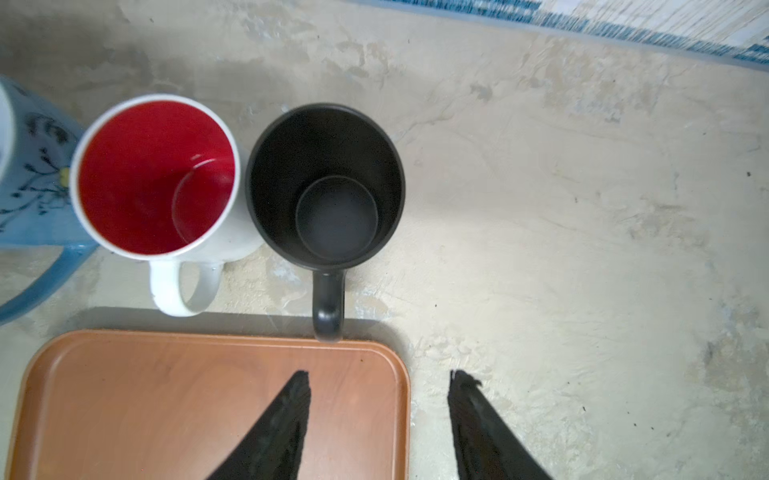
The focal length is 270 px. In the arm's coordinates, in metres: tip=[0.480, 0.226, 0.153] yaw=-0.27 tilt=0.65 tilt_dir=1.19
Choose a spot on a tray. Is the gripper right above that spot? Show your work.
Tray: pixel (166, 374)
Going straight down, the gripper lands at: (363, 331)
Error right in the picture ~ -0.148 m
Error up in the picture ~ -0.025 m
Picture right, in the arm's axes = (cos(yaw), sin(yaw)) = (cos(-0.27), sin(-0.27)) = (0.964, -0.267)
Picture up, in the arm's axes = (-sin(yaw), cos(yaw)) = (0.267, 0.964)
Move = error right * picture right + error up * picture up = -0.148 * (0.964, -0.267) + (-0.025) * (0.267, 0.964) = (-0.149, 0.015) m
New position = tip + move = (0.480, 0.226) + (-0.149, 0.015) = (0.331, 0.241) m
Distance to move = sqrt((-0.149)**2 + 0.015**2) = 0.150 m
Lined up (within 0.02 m)? 0.150 >= 0.02, so no
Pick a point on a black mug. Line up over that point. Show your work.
Black mug: pixel (329, 187)
Going straight down, the gripper lands at: (363, 331)
Error right in the picture ~ -0.031 m
Error up in the picture ~ 0.112 m
Picture right, in the arm's axes = (cos(yaw), sin(yaw)) = (cos(-0.27), sin(-0.27)) = (0.964, -0.267)
Picture up, in the arm's axes = (-sin(yaw), cos(yaw)) = (0.267, 0.964)
Move = error right * picture right + error up * picture up = -0.031 * (0.964, -0.267) + 0.112 * (0.267, 0.964) = (0.000, 0.116) m
New position = tip + move = (0.480, 0.226) + (0.000, 0.116) = (0.480, 0.342) m
Distance to move = sqrt(0.000**2 + 0.116**2) = 0.116 m
Lined up to begin with (within 0.02 m)? 0.116 >= 0.02, so no
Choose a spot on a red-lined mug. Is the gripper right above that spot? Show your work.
Red-lined mug: pixel (158, 178)
Going straight down, the gripper lands at: (363, 331)
Error right in the picture ~ -0.143 m
Error up in the picture ~ 0.104 m
Picture right, in the arm's axes = (cos(yaw), sin(yaw)) = (cos(-0.27), sin(-0.27)) = (0.964, -0.267)
Picture up, in the arm's axes = (-sin(yaw), cos(yaw)) = (0.267, 0.964)
Move = error right * picture right + error up * picture up = -0.143 * (0.964, -0.267) + 0.104 * (0.267, 0.964) = (-0.110, 0.138) m
New position = tip + move = (0.480, 0.226) + (-0.110, 0.138) = (0.370, 0.364) m
Distance to move = sqrt((-0.110)**2 + 0.138**2) = 0.176 m
Lined up (within 0.02 m)? 0.176 >= 0.02, so no
